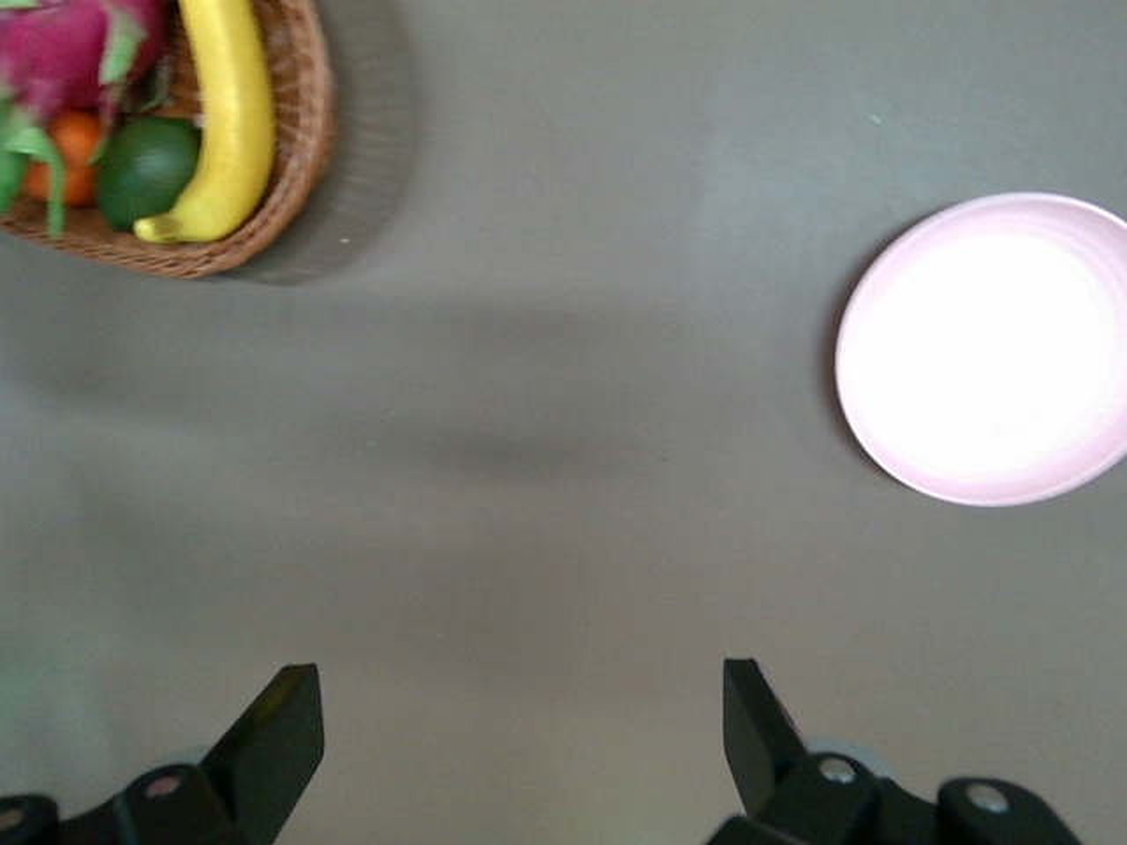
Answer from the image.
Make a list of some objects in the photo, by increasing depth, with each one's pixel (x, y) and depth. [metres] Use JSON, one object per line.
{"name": "brown wicker basket", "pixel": [296, 48], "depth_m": 0.411}
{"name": "pink plate", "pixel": [981, 358], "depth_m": 0.439}
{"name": "orange fruit", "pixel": [76, 134], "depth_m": 0.444}
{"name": "yellow banana", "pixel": [228, 183], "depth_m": 0.445}

